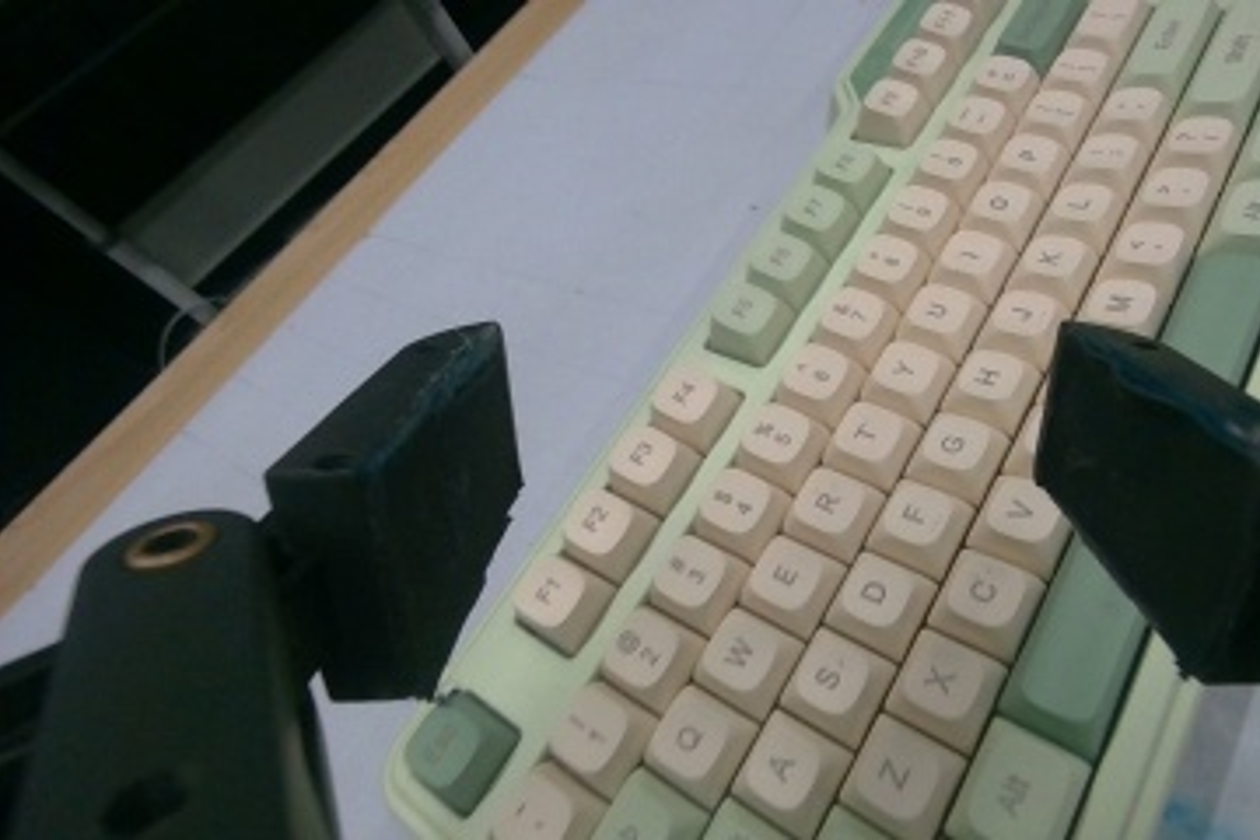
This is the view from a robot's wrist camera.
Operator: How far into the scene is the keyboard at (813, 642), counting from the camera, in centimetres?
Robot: I'd estimate 15.2 cm.
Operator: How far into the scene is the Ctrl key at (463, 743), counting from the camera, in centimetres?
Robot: I'd estimate 15.8 cm.
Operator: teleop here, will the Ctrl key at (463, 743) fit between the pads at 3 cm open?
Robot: yes
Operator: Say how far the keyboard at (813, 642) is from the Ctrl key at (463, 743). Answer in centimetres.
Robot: Looks like 7.6 cm.
